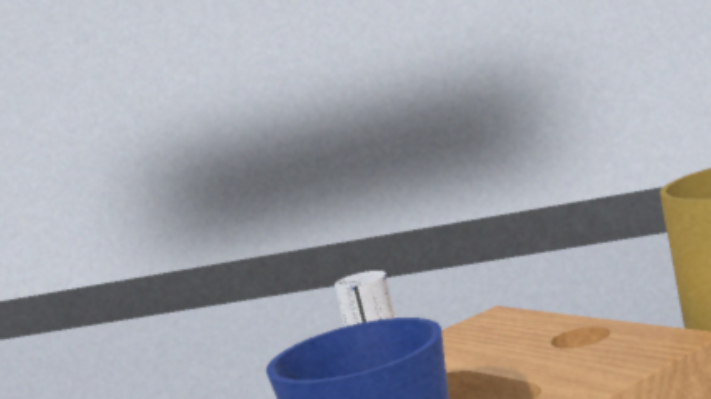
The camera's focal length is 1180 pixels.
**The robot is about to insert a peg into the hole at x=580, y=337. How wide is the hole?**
3 centimetres

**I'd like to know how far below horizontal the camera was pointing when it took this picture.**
9°

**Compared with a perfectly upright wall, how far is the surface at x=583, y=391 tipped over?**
90°

